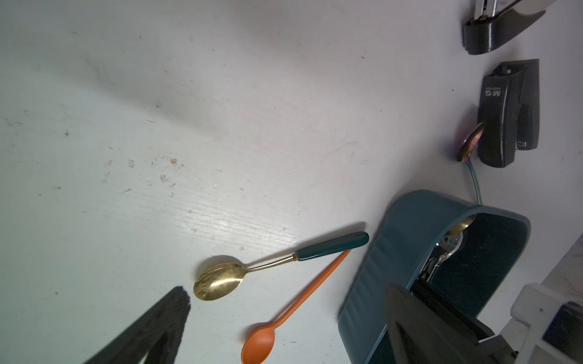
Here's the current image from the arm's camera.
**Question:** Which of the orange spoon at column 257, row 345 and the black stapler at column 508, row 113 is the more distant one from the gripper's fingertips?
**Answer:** the black stapler

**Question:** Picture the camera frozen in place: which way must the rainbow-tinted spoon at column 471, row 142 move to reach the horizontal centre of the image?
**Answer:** left

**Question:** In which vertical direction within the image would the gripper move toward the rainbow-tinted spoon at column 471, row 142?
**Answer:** up

